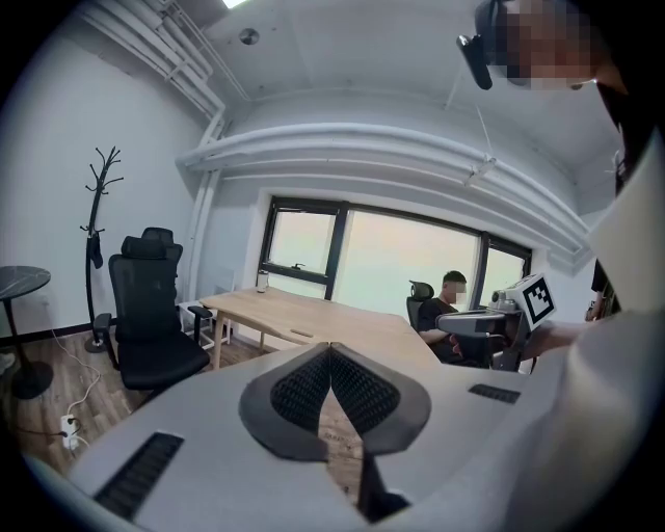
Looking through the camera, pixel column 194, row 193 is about 1.6 meters away.
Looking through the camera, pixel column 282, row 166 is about 1.5 meters away.
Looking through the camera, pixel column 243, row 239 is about 1.6 meters away.
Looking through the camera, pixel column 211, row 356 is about 1.2 meters away.
